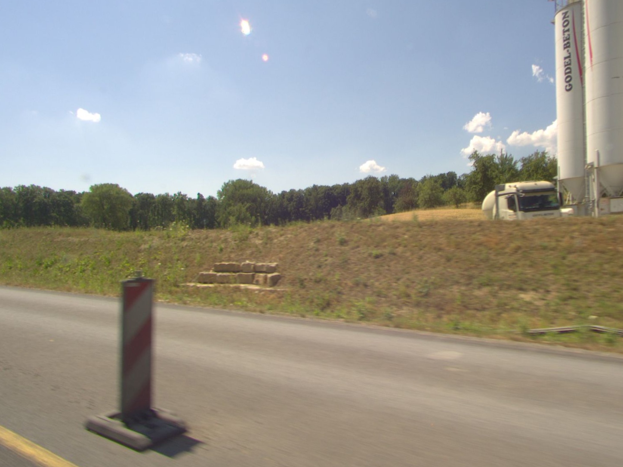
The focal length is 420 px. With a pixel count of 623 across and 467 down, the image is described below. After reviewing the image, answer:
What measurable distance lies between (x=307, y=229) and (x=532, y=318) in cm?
966

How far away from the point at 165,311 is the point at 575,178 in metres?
30.2

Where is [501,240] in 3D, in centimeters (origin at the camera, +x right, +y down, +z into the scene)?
(555, 19, 1189)

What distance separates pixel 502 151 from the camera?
6847cm

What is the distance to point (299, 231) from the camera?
56.1 ft

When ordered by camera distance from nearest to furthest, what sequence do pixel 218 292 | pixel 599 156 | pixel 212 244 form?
pixel 218 292
pixel 212 244
pixel 599 156

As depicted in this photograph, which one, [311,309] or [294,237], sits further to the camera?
[294,237]

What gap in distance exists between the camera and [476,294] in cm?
1027

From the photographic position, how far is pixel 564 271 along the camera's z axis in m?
9.92

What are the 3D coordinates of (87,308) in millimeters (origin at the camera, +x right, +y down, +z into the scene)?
(-5281, 1714, 10481)

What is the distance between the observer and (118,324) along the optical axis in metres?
8.41

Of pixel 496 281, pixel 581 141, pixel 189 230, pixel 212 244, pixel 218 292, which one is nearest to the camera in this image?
pixel 496 281

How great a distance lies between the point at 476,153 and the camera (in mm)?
75201

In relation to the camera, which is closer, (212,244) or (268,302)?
(268,302)

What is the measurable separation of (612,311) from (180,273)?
1474cm

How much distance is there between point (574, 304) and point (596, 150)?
68.0 feet

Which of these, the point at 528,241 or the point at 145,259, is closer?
the point at 528,241

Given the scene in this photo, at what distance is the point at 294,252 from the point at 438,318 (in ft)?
22.5

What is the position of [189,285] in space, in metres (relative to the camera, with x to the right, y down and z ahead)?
(-4.48, 1.86, 15.99)

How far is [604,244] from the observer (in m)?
10.2

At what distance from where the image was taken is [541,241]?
1119 cm

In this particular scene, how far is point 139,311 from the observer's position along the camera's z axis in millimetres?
3635

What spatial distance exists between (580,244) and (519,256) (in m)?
1.51
